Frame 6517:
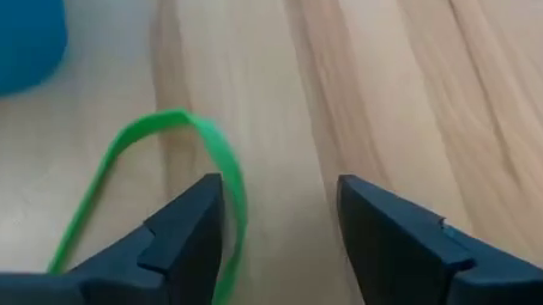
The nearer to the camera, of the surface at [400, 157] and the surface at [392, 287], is the surface at [392, 287].
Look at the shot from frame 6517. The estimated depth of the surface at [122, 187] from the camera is ten centimetres.
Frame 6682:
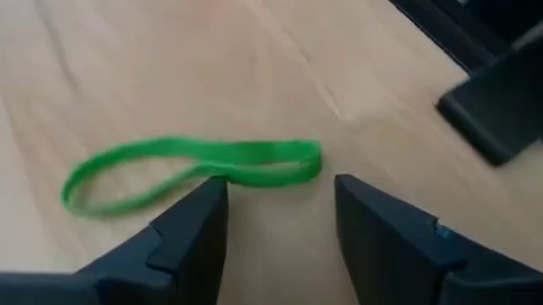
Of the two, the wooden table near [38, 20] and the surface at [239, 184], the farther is the wooden table near [38, 20].
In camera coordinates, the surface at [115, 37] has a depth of fourteen centimetres.
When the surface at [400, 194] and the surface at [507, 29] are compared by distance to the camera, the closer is the surface at [400, 194].
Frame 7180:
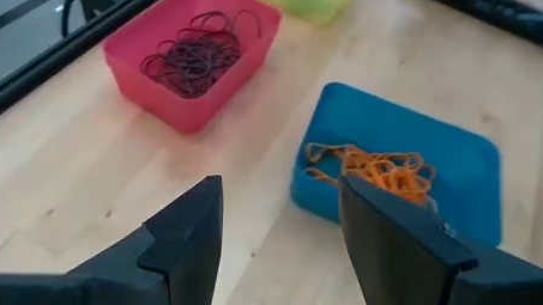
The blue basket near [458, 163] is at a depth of forty-three centimetres.
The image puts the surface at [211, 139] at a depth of forty-two centimetres.
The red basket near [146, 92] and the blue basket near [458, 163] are thirty-four centimetres apart.
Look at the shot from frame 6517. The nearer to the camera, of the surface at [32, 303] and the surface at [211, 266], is the surface at [32, 303].
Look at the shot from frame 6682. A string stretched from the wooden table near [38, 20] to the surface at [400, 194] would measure fourteen centimetres.
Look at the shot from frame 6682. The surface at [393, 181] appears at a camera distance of eleven centimetres.
